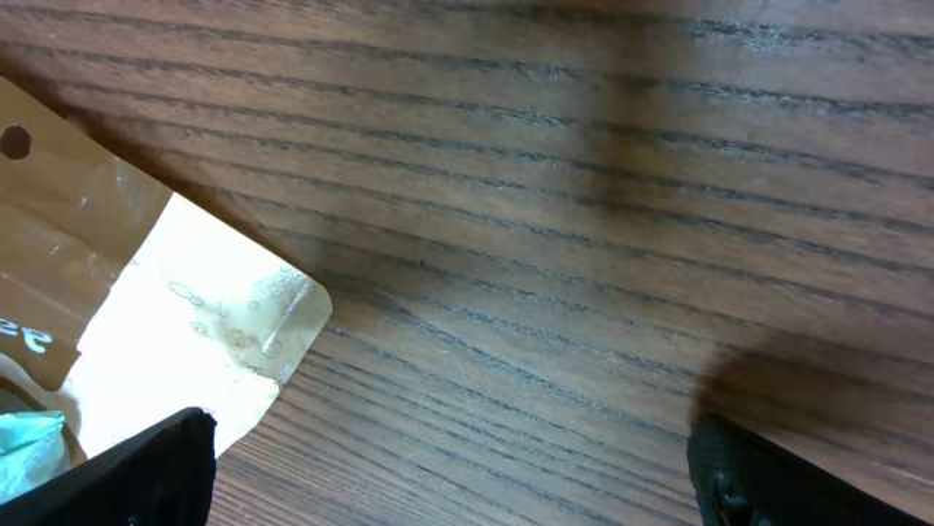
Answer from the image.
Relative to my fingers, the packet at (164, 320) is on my left.
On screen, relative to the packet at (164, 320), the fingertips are lower.
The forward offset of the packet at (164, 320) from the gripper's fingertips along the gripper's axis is 2.5 centimetres.
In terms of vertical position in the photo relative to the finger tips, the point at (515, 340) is further up.
